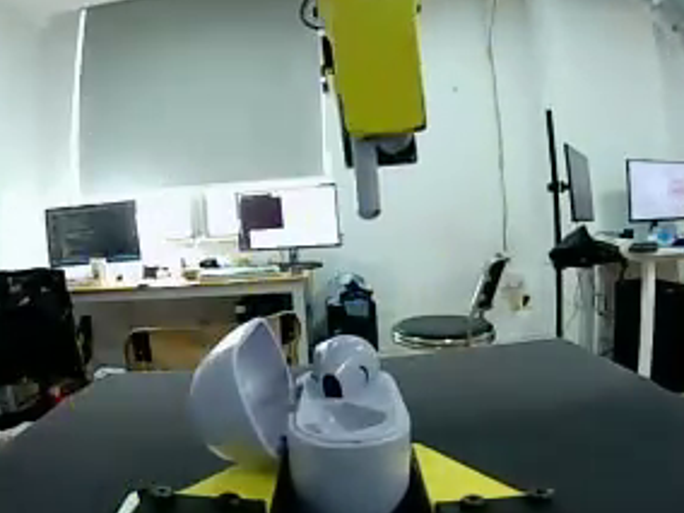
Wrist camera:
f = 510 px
- Width of the earbud at 343,367 please. Measure in m.
= 0.014
- The earbud at 343,367 — depth (m)?
= 0.105
